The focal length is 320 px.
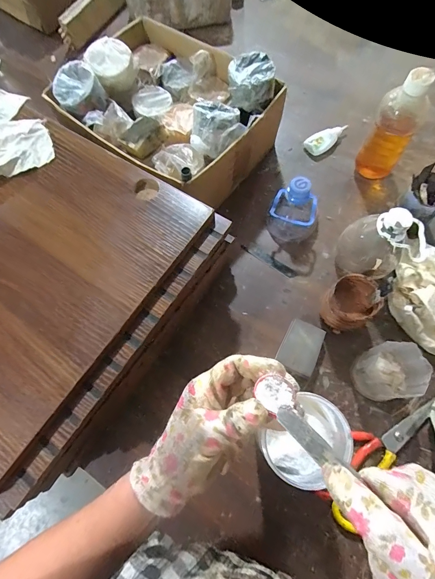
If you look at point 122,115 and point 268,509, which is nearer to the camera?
point 268,509

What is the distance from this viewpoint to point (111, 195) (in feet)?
1.33

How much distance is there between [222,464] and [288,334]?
0.747 ft

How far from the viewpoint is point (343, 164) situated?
585 mm

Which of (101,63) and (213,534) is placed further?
(101,63)

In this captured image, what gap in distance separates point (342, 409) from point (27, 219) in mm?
486

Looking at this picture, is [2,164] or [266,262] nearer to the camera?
[2,164]

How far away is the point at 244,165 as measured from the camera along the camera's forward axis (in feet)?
1.78

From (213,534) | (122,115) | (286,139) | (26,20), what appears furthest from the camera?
(26,20)

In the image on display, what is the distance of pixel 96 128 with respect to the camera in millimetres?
481

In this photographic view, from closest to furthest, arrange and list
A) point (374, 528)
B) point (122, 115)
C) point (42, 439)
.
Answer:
1. point (374, 528)
2. point (42, 439)
3. point (122, 115)

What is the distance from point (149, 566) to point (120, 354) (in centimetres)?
18.3

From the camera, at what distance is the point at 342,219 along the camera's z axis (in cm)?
53.4

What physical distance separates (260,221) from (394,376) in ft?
1.02

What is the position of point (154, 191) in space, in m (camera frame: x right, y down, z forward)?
(-0.081, -0.127, 0.409)

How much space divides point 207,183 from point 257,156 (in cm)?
15.5

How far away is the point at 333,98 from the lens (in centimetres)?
67.0

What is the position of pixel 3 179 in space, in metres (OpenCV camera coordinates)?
(-0.281, -0.145, 0.415)

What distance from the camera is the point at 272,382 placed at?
0.857ft

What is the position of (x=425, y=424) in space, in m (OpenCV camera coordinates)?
(0.274, 0.178, 0.419)

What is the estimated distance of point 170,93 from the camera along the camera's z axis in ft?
1.79

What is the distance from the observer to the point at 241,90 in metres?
0.46

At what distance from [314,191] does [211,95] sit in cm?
24.2
